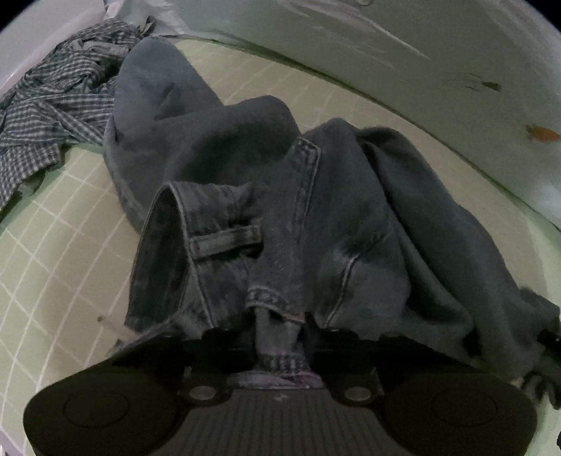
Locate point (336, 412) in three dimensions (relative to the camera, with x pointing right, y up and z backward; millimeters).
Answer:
(12, -38, -52)

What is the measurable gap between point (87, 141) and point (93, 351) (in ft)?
0.669

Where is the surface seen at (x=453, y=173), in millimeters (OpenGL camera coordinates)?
(252, 116, -313)

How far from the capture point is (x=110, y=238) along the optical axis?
7.06 inches

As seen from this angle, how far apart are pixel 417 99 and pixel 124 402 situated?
0.441 metres

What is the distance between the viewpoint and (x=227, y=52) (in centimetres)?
34.9

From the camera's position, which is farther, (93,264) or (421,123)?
(421,123)

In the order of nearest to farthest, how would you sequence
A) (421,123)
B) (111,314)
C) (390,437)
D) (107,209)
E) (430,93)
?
(390,437)
(111,314)
(107,209)
(430,93)
(421,123)

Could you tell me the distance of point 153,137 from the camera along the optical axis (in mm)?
193

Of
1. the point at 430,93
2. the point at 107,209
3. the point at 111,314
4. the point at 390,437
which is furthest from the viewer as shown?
the point at 430,93

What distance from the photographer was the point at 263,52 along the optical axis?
353mm

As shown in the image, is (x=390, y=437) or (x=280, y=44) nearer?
(x=390, y=437)

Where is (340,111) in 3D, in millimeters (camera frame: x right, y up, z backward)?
(78, 193, -313)

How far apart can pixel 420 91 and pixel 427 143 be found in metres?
0.084

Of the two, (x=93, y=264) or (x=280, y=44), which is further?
(x=280, y=44)

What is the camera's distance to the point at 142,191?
0.182m

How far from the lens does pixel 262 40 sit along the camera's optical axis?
32.7 centimetres

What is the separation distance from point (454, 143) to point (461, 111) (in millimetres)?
63

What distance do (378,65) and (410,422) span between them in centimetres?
40.9

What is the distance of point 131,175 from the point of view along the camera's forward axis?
18.6 centimetres

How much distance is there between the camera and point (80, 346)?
0.455 feet

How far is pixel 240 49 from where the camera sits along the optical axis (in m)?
0.357

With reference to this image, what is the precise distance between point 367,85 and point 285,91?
132 millimetres
